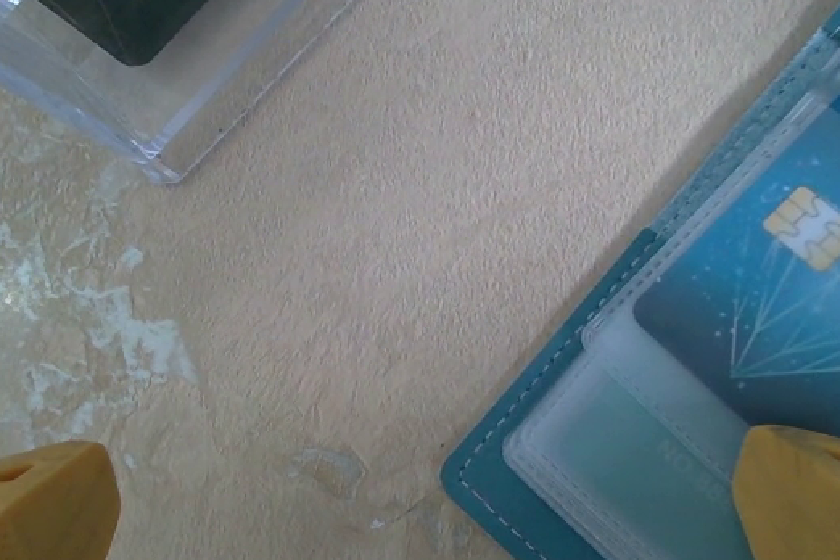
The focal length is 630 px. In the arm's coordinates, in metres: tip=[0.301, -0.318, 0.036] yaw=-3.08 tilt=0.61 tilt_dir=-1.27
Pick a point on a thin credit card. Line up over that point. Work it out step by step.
Thin credit card: pixel (797, 304)
Spot straight below the gripper: (436, 437)
Offset right in the picture ≈ 0.057 m
Offset up in the picture ≈ 0.025 m
Picture right, in the arm's axes = (cos(yaw), sin(yaw)) = (cos(-3.08), sin(-3.08)) = (-0.998, -0.062)
Picture up, in the arm's axes = (-sin(yaw), cos(yaw)) = (0.062, -0.998)
Move = offset right × picture right + offset up × picture up = 0.057 × (-0.998, -0.062) + 0.025 × (0.062, -0.998) = (-0.055, -0.028) m
Target = tip + move = (0.301, -0.318) + (-0.055, -0.028) = (0.246, -0.346) m
Distance to move = √((-0.055)² + (-0.028)²) = 0.062 m
Lined up already (within 0.02 m)? 0.062 ≥ 0.02, so no
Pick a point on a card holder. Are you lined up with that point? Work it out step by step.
Card holder: pixel (597, 469)
Spot straight below the gripper: (436, 437)
Offset right in the picture ≈ 0.027 m
Offset up in the picture ≈ -0.003 m
Picture right, in the arm's axes = (cos(yaw), sin(yaw)) = (cos(-3.08), sin(-3.08)) = (-0.998, -0.062)
Picture up, in the arm's axes = (-sin(yaw), cos(yaw)) = (0.062, -0.998)
Move = offset right × picture right + offset up × picture up = 0.027 × (-0.998, -0.062) + (-0.003) × (0.062, -0.998) = (-0.027, 0.001) m
Target = tip + move = (0.301, -0.318) + (-0.027, 0.001) = (0.274, -0.317) m
Distance to move = √((-0.027)² + 0.001²) = 0.027 m
Lined up (within 0.02 m)? 0.027 ≥ 0.02, so no
